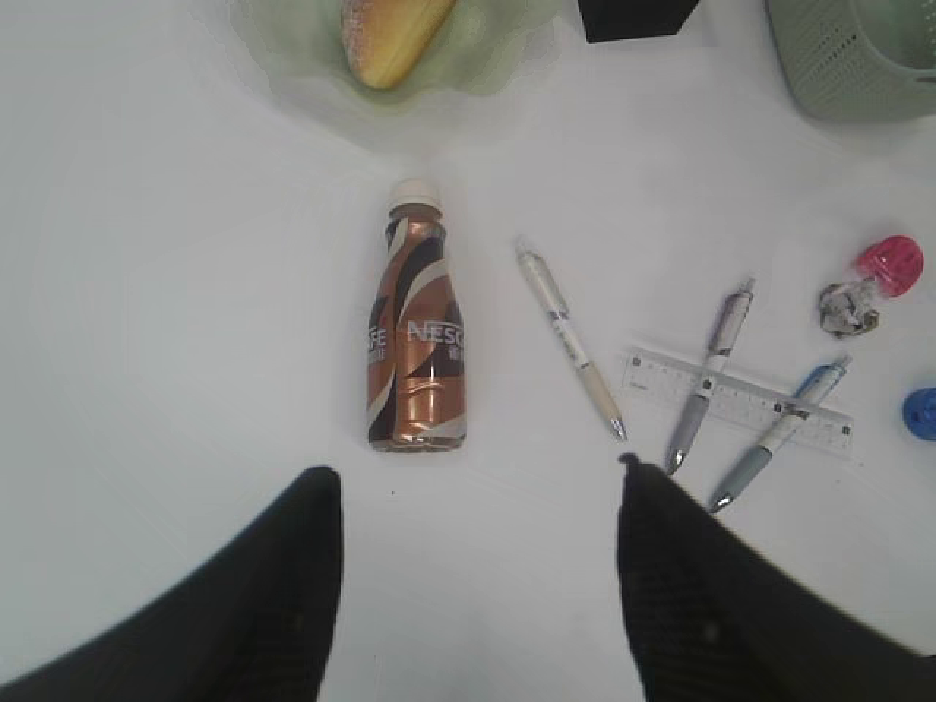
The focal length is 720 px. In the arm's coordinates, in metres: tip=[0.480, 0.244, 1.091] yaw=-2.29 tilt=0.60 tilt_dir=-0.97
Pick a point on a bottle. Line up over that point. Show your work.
Bottle: pixel (417, 332)
Spot straight below the gripper: (382, 491)
Gap right in the image: about 0.014 m
Gap up in the image: about 0.088 m
Image right, in the arm's axes = (cos(yaw), sin(yaw)) = (cos(-2.29), sin(-2.29)) = (-0.659, -0.752)
Image up, in the arm's axes = (-sin(yaw), cos(yaw)) = (0.752, -0.659)
Move = gap right * image right + gap up * image up = 0.014 * (-0.659, -0.752) + 0.088 * (0.752, -0.659) = (0.057, -0.069) m
New position = tip + move = (0.480, 0.244) + (0.057, -0.069) = (0.537, 0.175) m
Distance to move = sqrt(0.057^2 + (-0.069)^2) = 0.089 m
Already lined up (within 0.02 m)? 0.089 >= 0.02, so no
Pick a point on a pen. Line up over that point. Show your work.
Pen: pixel (534, 269)
Spot straight below the gripper: (382, 491)
Gap right in the image: about 0.093 m
Gap up in the image: about 0.143 m
Image right, in the arm's axes = (cos(yaw), sin(yaw)) = (cos(-2.29), sin(-2.29)) = (-0.659, -0.752)
Image up, in the arm's axes = (-sin(yaw), cos(yaw)) = (0.752, -0.659)
Move = gap right * image right + gap up * image up = 0.093 * (-0.659, -0.752) + 0.143 * (0.752, -0.659) = (0.046, -0.164) m
New position = tip + move = (0.480, 0.244) + (0.046, -0.164) = (0.526, 0.080) m
Distance to move = sqrt(0.046^2 + (-0.164)^2) = 0.170 m
Already lined up (within 0.02 m)? 0.170 >= 0.02, so no
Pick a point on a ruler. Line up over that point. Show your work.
Ruler: pixel (658, 379)
Spot straight below the gripper: (382, 491)
Gap right in the image: about 0.179 m
Gap up in the image: about 0.075 m
Image right, in the arm's axes = (cos(yaw), sin(yaw)) = (cos(-2.29), sin(-2.29)) = (-0.659, -0.752)
Image up, in the arm's axes = (-sin(yaw), cos(yaw)) = (0.752, -0.659)
Move = gap right * image right + gap up * image up = 0.179 * (-0.659, -0.752) + 0.075 * (0.752, -0.659) = (-0.062, -0.184) m
New position = tip + move = (0.480, 0.244) + (-0.062, -0.184) = (0.418, 0.060) m
Distance to move = sqrt((-0.062)^2 + (-0.184)^2) = 0.194 m
Already lined up (within 0.02 m)? 0.194 >= 0.02, so no
